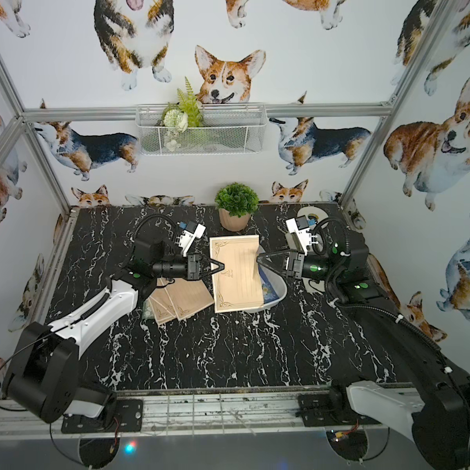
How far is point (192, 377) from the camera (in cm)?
81.6
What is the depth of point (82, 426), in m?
0.74
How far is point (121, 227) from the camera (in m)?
1.18
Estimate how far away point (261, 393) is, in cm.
79.4
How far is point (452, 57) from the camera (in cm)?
75.6
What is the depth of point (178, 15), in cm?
77.0
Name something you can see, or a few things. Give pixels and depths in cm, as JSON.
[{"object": "artificial fern and flower", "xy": [176, 119], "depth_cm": 83.7}]
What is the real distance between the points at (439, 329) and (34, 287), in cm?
126.4
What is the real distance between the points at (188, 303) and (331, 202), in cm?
78.6
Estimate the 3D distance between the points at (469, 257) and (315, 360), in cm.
46.6
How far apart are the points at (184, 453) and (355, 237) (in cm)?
66.2
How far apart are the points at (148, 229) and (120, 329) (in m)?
0.41
